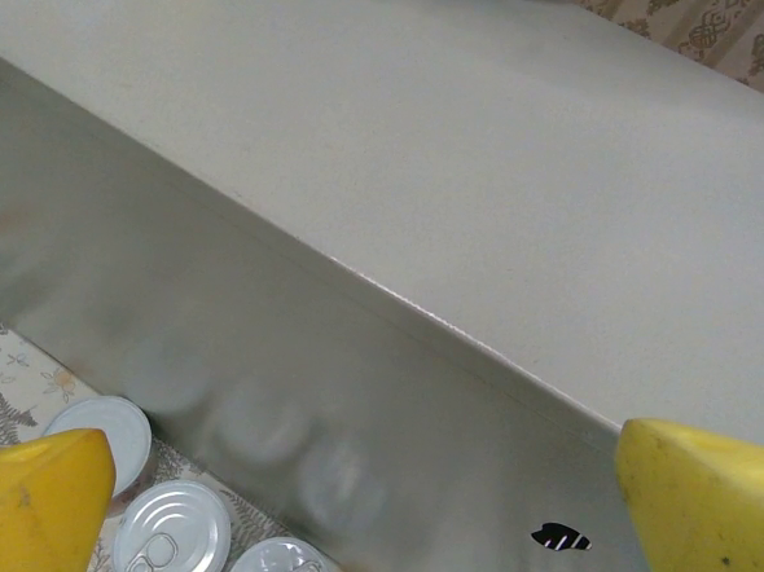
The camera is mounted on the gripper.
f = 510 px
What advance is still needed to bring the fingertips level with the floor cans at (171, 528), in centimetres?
15.2
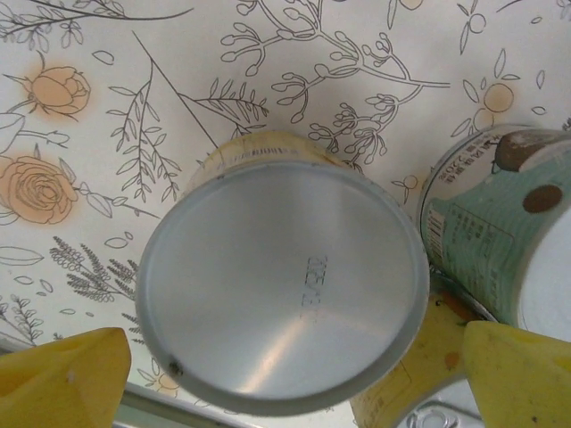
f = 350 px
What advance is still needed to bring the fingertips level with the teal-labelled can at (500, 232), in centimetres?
2.5
